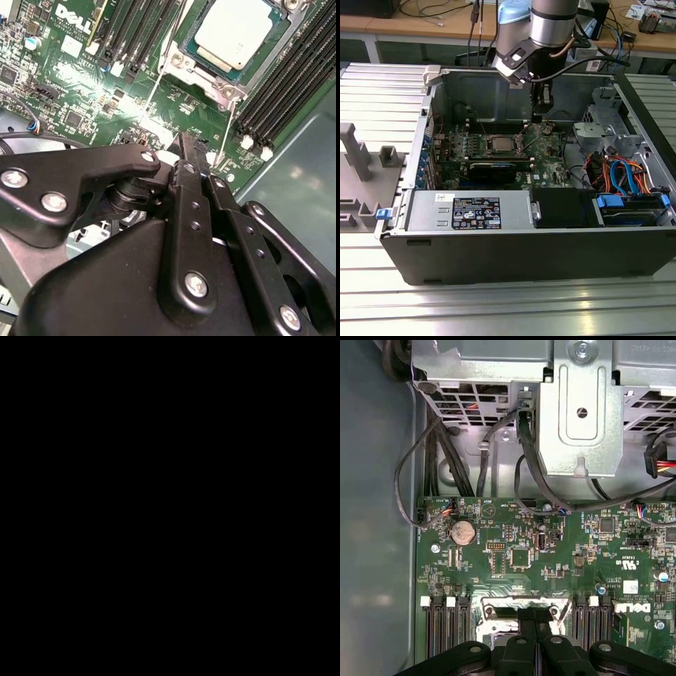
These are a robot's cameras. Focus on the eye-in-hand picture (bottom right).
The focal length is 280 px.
For the coin battery at (462, 531), the width is 2.0cm.
